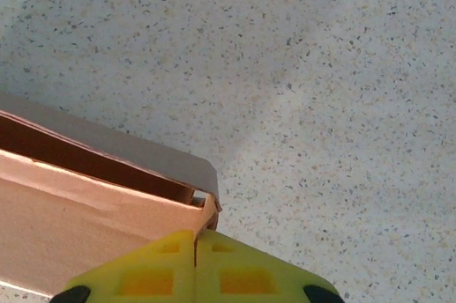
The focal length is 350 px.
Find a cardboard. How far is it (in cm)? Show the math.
Pixel: (28, 194)
Edge pixels: (15, 286), (70, 116)
Size in pixels = sqrt((70 - 15)^2 + (286 - 116)^2) = 179 px
Actual size ≈ 5.6 cm
Distance from the camera = focal length * actual size / size in pixels = 350 * 5.6 / 179 = 10.9 cm
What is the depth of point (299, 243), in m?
0.23
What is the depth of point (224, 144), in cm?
22.8
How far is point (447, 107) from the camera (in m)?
0.25
